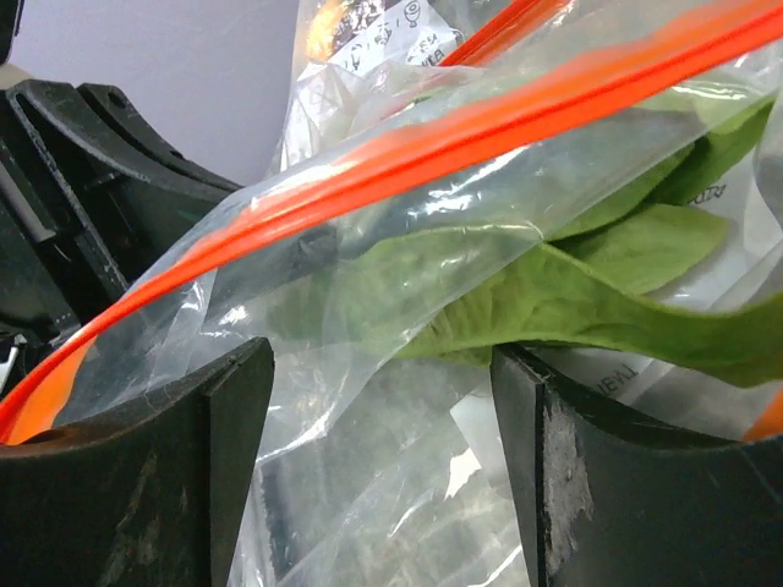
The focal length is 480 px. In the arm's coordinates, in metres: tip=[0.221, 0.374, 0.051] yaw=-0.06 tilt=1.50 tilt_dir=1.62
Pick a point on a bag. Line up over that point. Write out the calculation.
Bag: at (373, 259)
Spot straight below the gripper: (460, 365)
Gap right in the image: about 0.019 m (measured in the arm's xy plane; from this camera angle, the point appears left of the landing spot)
Gap up in the image: about 0.013 m
Image right, in the arm's axes = (cos(yaw), sin(yaw)) = (cos(-0.06), sin(-0.06)) = (0.998, -0.060)
Image up, in the arm's axes = (-sin(yaw), cos(yaw)) = (0.060, 0.998)
Move = gap right * image right + gap up * image up = 0.019 * (0.998, -0.060) + 0.013 * (0.060, 0.998) = (0.020, 0.012) m
Target = tip + move = (0.221, 0.374) + (0.020, 0.012) = (0.241, 0.386) m
Length of the move = sqrt(0.020^2 + 0.012^2) = 0.023 m
Already lined up (within 0.02 m)? 0.023 >= 0.02, so no
